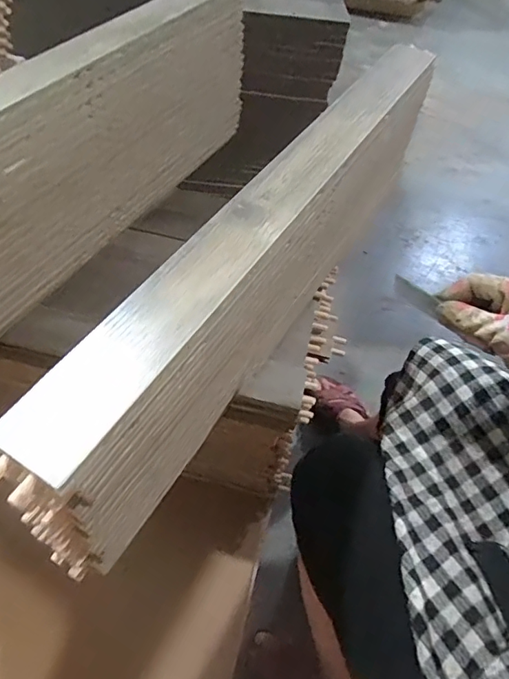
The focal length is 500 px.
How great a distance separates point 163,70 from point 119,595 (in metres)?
0.692

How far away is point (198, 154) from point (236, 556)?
60.1 centimetres

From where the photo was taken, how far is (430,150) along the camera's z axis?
1.442m

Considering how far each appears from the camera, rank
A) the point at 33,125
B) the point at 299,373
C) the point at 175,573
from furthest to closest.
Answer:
the point at 175,573 → the point at 299,373 → the point at 33,125

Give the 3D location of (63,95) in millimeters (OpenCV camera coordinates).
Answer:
(-194, -247, 484)

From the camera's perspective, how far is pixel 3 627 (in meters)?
0.670

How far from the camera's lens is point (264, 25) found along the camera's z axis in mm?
714

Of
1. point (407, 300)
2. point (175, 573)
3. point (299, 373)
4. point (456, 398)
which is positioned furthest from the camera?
point (407, 300)

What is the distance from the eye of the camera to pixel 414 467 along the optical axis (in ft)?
1.689

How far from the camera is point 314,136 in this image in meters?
0.483

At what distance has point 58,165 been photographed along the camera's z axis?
0.525 meters

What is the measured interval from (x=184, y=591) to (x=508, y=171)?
148.7cm

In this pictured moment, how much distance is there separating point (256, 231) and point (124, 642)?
1.904 ft

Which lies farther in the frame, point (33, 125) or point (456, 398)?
point (456, 398)

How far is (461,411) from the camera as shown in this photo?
52.3 centimetres

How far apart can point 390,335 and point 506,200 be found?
2.231 feet

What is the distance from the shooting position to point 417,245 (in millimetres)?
1277

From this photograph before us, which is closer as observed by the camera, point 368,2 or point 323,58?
point 323,58

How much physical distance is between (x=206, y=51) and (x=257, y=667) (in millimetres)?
866

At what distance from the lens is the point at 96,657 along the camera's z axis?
667mm

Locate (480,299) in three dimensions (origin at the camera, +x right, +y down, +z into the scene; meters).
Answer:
(0.196, -0.036, 0.436)

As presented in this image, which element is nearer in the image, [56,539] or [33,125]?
[56,539]

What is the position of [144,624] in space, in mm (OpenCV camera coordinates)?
(-145, 372, 696)
